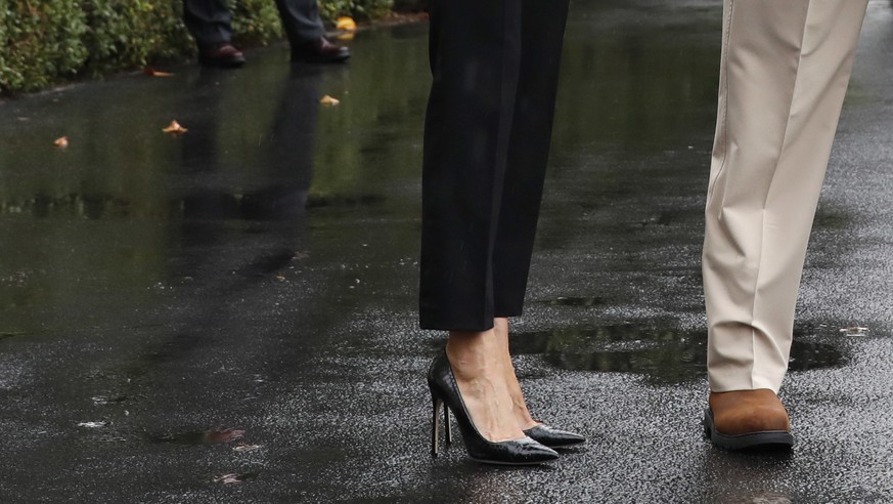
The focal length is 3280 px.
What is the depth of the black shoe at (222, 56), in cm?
2039.1
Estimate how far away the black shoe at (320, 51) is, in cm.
2098.4
